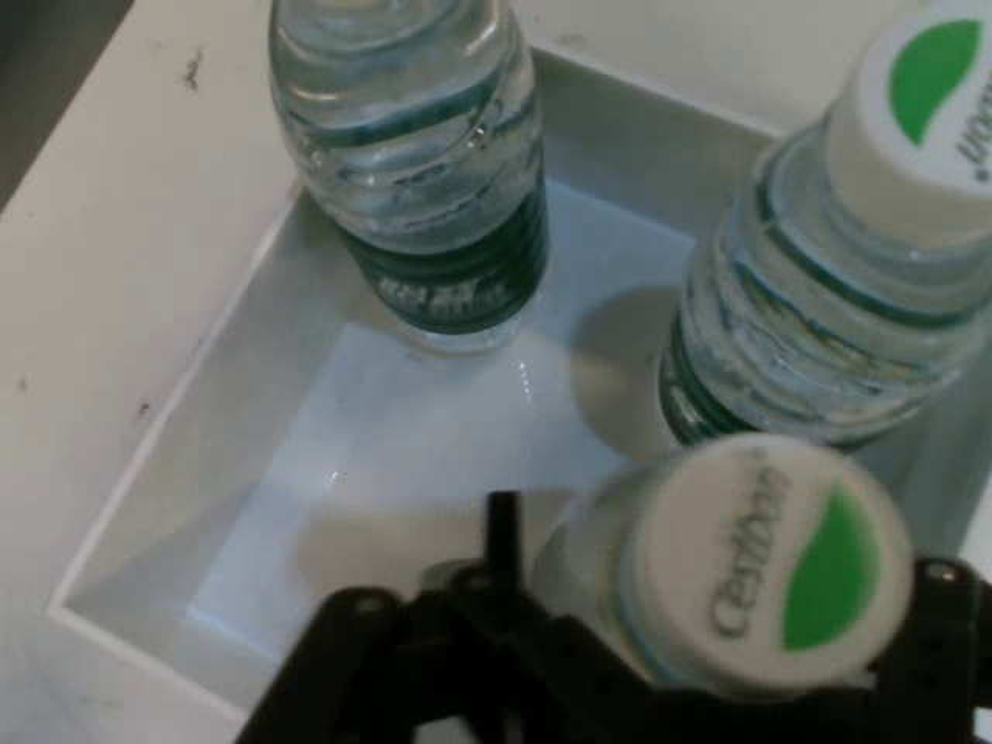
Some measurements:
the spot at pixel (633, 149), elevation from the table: 4.7 cm.
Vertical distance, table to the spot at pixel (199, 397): 7.0 cm.
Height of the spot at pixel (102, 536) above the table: 7.7 cm.
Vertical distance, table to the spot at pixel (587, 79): 7.7 cm.
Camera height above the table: 31.1 cm.
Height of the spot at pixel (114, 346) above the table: 0.0 cm.
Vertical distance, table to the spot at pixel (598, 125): 5.3 cm.
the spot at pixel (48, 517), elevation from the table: 0.0 cm.
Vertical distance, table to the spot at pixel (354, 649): 19.0 cm.
